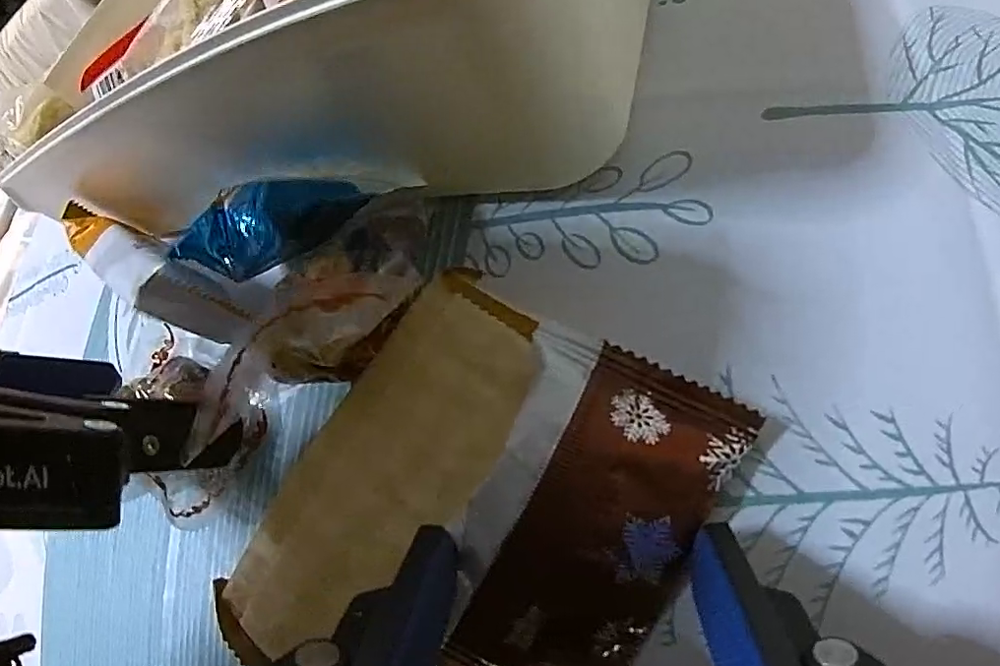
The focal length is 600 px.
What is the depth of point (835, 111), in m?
0.155
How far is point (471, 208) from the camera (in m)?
0.179
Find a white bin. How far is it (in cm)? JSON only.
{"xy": [474, 66], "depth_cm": 11.9}
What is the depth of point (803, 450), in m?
0.131
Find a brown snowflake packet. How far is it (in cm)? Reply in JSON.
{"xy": [590, 564], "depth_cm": 12.8}
